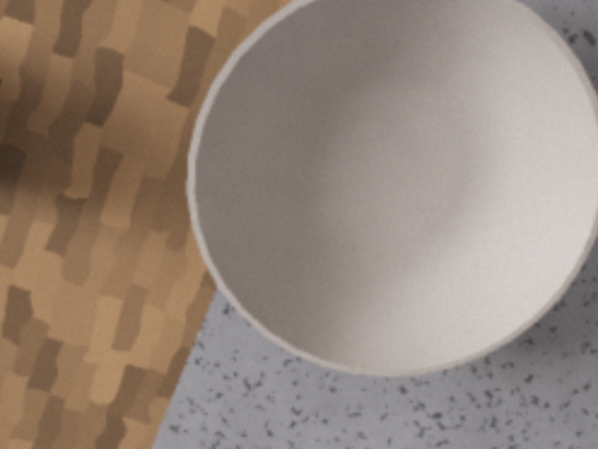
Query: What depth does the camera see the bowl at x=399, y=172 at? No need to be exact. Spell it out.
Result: Thirty centimetres.
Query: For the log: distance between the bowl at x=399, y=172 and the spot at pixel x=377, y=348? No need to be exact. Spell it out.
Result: Eight centimetres.
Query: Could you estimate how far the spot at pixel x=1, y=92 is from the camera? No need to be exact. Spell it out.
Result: Thirty centimetres.
